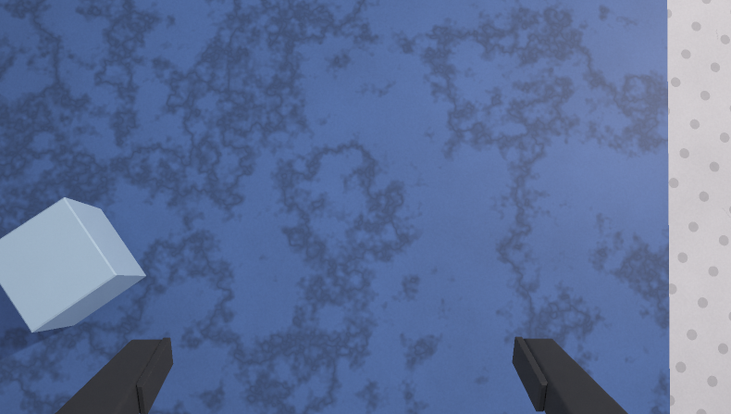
distance from camera to the cube located at (62, 265)? Round it. Reply in plain English.
Answer:
The depth is 0.15 metres.
dist the spot at (700, 108) to the cube located at (62, 265)? Round it. Reply in plain English.
Answer:
That's roughly 0.21 metres.
What distance is the spot at (634, 255) from the camera at? Round it. Reply in plain English.
Answer:
0.19 metres.
What's the camera's distance to the spot at (284, 82)? Round it. Reply in plain English.
Answer:
I'd say 0.19 metres.
